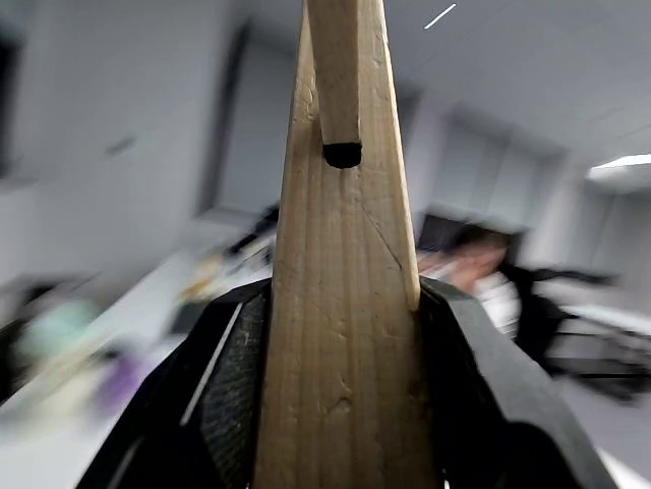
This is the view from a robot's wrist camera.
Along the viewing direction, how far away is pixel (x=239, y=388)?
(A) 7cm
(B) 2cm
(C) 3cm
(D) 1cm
A
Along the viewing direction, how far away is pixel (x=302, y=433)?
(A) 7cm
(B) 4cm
A
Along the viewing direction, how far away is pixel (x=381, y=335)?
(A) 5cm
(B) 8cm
B
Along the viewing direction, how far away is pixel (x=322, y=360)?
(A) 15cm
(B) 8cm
B
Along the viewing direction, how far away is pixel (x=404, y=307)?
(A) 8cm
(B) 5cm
A
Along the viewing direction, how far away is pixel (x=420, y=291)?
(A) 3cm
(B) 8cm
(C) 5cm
B
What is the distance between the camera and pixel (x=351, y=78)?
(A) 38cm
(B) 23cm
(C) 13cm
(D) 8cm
D
